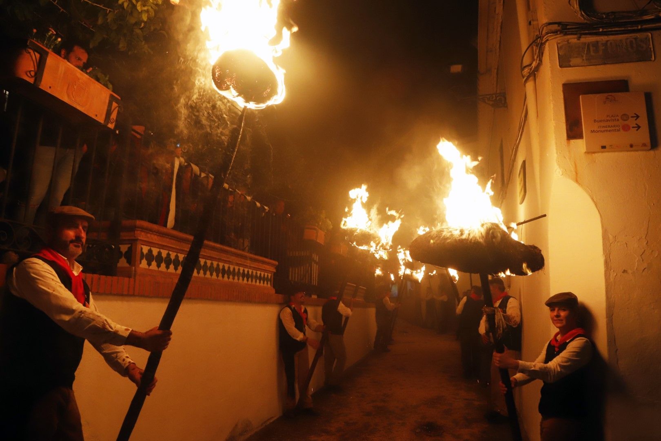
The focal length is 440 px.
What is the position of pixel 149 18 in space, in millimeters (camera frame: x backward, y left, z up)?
(-5145, 2092, 2342)

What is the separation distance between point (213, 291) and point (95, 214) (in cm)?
178

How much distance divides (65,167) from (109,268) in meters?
1.03

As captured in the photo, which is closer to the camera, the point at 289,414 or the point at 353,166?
the point at 289,414

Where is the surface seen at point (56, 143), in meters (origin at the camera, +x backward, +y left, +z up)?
(-3.86, 2.38, 0.67)

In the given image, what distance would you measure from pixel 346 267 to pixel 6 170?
33.0 feet

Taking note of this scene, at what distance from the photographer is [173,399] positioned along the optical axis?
4.68 meters

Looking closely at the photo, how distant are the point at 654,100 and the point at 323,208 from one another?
734 cm

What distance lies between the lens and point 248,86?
8.96 ft

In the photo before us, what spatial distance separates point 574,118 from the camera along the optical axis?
460cm

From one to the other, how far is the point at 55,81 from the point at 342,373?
8.52 m

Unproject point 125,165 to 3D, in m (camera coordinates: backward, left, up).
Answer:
(-4.66, 2.15, 0.57)

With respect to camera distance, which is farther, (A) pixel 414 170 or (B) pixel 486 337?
(A) pixel 414 170

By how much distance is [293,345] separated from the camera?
7.67 m

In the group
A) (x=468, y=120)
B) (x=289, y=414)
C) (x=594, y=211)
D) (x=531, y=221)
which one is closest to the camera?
(x=594, y=211)

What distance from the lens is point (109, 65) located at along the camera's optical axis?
6.55 m

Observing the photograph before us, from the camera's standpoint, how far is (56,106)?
3.78 meters

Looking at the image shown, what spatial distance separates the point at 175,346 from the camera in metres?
4.81

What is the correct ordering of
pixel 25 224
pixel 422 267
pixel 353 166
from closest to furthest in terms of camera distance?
pixel 25 224, pixel 353 166, pixel 422 267

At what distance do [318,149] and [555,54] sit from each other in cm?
674

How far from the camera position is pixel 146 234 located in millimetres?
4824

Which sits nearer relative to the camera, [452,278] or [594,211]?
[594,211]

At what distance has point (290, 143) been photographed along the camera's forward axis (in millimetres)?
10086
